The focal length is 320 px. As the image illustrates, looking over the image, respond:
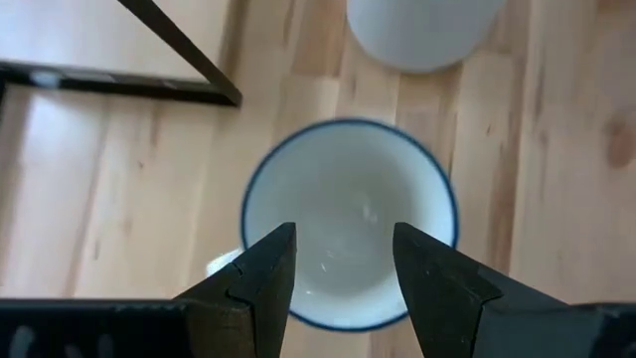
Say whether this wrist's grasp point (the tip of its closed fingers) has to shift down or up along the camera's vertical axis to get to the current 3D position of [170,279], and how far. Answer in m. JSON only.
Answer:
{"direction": "down", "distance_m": 0.053}

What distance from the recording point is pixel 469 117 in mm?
229

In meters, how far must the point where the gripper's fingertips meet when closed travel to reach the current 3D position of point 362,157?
0.043

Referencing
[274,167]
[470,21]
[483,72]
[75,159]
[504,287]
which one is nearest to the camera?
[504,287]

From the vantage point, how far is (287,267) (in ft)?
0.280

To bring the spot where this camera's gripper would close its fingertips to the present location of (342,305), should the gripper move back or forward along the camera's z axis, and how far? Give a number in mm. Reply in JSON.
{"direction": "forward", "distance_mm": 20}

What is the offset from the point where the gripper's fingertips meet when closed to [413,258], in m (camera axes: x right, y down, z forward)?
(0.015, 0.001, -0.023)

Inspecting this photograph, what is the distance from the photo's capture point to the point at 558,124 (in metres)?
0.223

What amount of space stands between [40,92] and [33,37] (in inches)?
2.53

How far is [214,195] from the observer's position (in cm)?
24.1

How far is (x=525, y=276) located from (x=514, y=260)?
1.3 centimetres

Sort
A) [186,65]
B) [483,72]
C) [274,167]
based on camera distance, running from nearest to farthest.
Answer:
[274,167]
[186,65]
[483,72]

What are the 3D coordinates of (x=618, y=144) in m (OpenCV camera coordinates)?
(0.204, -0.026, 0.218)

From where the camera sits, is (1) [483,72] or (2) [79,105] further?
(2) [79,105]

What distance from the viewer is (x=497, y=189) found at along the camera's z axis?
22.2cm

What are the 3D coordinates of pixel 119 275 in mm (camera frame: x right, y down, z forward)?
(-151, 71, 241)

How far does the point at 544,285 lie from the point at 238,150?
233 millimetres

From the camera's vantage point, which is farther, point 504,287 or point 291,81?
point 291,81

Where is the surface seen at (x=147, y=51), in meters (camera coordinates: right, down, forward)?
(-0.112, -0.085, 0.208)

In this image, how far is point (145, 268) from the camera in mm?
240

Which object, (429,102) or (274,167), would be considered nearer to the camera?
(274,167)

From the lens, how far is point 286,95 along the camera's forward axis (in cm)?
24.4

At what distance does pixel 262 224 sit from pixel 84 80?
0.216 metres

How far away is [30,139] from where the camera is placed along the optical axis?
261mm

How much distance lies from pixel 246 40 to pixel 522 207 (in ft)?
0.779

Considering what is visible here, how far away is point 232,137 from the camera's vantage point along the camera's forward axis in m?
0.245
